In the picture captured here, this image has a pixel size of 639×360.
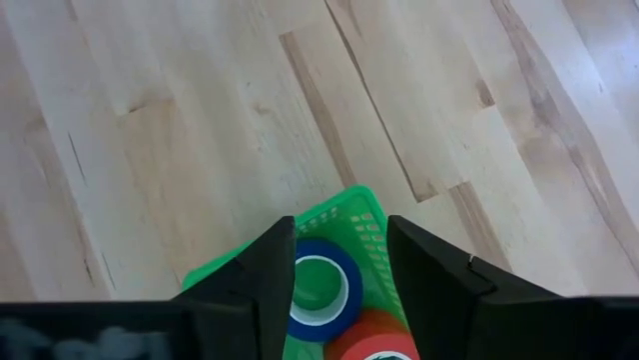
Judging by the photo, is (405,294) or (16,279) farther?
(16,279)

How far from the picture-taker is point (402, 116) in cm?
24.0

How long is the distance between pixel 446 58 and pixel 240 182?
0.590ft

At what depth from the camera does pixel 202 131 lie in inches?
9.17

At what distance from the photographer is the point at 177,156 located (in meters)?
0.230

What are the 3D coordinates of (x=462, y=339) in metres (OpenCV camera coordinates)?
(0.028, 0.032, 0.063)

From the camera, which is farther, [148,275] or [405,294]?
[148,275]

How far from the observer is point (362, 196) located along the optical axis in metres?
0.181

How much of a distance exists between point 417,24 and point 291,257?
227mm

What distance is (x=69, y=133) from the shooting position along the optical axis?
0.750 ft

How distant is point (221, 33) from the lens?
0.241m

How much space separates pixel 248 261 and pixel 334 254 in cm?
14.0

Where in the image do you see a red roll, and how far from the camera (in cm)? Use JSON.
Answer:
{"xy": [371, 339], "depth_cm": 18.4}

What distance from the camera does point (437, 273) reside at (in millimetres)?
72

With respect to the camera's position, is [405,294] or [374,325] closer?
[405,294]

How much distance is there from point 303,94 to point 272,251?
0.178 meters

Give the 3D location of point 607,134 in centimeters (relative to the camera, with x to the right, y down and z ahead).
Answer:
(22.2, -3.3, 24.7)

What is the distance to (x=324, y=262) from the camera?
222mm

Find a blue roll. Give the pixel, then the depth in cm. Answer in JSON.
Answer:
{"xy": [321, 288], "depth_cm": 22.2}
